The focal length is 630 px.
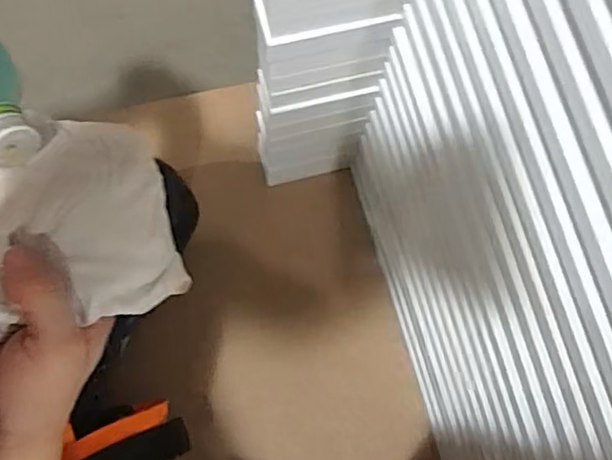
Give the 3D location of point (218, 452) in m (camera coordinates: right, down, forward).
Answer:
(-0.087, 0.220, 0.622)

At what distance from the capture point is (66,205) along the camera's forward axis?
0.329 m

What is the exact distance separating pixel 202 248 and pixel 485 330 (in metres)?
0.330

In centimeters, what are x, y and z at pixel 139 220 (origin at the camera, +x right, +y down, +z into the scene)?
(-8.9, -0.5, 33.4)

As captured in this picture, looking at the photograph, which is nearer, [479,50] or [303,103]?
[479,50]

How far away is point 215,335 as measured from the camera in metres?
0.656

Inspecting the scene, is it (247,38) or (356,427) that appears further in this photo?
(247,38)

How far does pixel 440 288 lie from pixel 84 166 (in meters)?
0.312

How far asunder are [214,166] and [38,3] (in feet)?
1.430

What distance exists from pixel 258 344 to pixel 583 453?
0.375 metres

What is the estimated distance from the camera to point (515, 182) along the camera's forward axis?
365 mm

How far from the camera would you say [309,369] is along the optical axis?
25.98 inches

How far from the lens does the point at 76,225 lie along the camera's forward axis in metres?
0.328

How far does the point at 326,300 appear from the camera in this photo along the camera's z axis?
0.686m

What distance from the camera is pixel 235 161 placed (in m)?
0.719

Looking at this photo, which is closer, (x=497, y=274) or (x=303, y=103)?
(x=497, y=274)

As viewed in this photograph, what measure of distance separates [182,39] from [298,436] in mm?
565

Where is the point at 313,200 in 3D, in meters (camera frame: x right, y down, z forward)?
(0.008, -0.033, 0.717)

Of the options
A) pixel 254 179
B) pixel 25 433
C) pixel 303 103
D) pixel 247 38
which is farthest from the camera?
pixel 247 38

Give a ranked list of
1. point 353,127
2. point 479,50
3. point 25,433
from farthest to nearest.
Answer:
point 353,127, point 479,50, point 25,433

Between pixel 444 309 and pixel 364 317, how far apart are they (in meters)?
0.165

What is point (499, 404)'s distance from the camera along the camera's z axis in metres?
0.459

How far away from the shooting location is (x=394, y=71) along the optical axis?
515 mm
